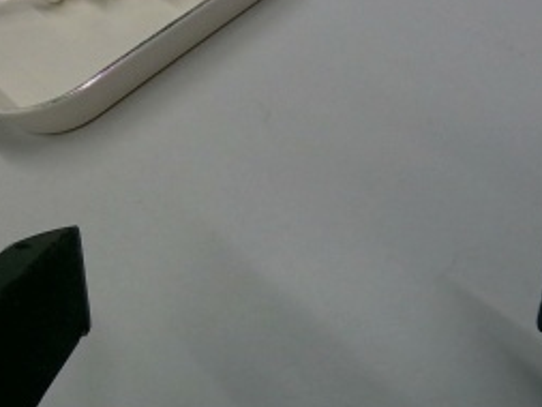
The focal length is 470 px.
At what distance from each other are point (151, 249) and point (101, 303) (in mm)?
20

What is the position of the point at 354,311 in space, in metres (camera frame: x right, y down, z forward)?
(0.021, 0.027, 0.117)

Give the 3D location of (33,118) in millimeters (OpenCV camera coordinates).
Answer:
(-79, -28, 155)

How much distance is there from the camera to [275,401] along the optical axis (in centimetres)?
10.7

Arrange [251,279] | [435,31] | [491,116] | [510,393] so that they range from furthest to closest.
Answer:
[435,31] > [491,116] > [251,279] > [510,393]

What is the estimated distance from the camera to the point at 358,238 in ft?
0.422

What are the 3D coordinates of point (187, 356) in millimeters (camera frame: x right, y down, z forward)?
(-21, 38, 116)

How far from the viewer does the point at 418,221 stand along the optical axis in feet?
0.423

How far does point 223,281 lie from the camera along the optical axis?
0.127 m

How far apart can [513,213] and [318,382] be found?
70mm

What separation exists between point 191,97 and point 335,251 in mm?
83

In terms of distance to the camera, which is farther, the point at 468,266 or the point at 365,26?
the point at 365,26

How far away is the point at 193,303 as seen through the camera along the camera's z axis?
12.4 cm

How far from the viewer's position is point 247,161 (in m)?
0.150

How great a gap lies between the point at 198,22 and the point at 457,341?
0.139 meters

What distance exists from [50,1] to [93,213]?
0.405 ft

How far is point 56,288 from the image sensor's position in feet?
0.255

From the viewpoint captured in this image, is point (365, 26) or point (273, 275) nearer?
point (273, 275)

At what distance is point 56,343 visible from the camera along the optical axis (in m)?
0.076

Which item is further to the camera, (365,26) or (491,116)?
(365,26)

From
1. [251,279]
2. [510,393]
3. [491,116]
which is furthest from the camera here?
[491,116]

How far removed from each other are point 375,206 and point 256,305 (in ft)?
0.146

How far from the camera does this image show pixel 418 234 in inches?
5.00
